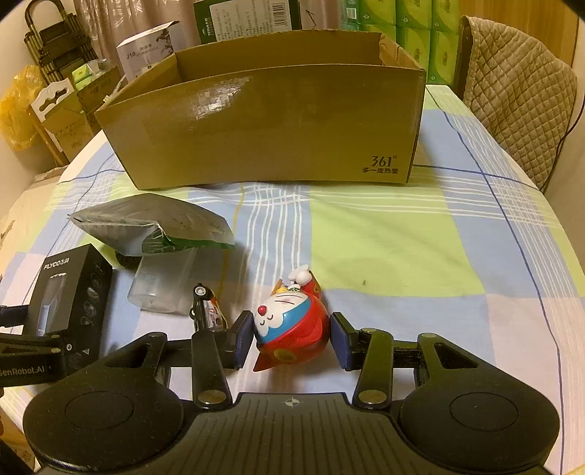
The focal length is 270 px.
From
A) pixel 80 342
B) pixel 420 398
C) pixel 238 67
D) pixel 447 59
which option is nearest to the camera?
pixel 420 398

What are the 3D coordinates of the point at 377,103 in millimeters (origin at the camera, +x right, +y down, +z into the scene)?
(71, -125, 195)

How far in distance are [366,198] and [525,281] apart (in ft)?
0.593

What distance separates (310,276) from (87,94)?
131.7 centimetres

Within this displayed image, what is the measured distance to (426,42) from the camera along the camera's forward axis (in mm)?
368

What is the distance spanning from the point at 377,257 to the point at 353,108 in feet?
0.416

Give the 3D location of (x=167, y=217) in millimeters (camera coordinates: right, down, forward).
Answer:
(-77, -22, 157)

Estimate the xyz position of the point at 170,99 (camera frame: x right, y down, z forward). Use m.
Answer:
(-0.110, -0.140, 0.203)

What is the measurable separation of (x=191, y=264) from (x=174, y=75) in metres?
0.328

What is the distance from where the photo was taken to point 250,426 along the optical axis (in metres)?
0.048

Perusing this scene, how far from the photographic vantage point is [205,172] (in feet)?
0.918

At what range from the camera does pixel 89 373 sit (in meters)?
0.054

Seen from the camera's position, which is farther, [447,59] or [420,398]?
[447,59]

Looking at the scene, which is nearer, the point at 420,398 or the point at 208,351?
the point at 420,398

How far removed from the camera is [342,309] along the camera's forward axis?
0.194 meters

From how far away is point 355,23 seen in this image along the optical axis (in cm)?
34.6

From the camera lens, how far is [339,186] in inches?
10.81

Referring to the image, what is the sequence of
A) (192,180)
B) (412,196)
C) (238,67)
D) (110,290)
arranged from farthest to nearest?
(238,67) → (192,180) → (412,196) → (110,290)

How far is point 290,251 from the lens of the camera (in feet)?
0.758

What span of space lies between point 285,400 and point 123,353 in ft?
0.177

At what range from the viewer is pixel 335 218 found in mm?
248

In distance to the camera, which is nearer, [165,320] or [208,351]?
[208,351]

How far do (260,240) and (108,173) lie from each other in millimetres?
317
